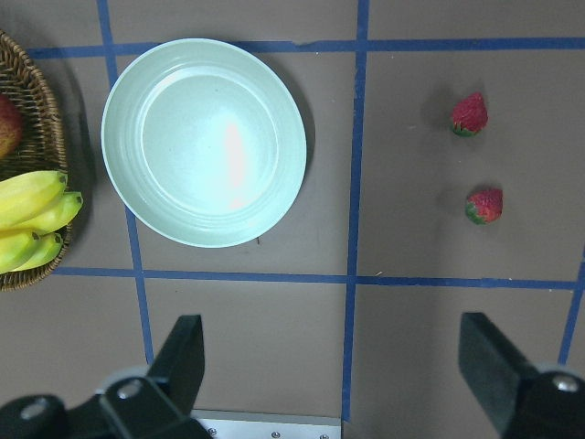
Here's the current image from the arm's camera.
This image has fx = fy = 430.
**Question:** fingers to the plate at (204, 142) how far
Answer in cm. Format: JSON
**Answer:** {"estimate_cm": 30.2}

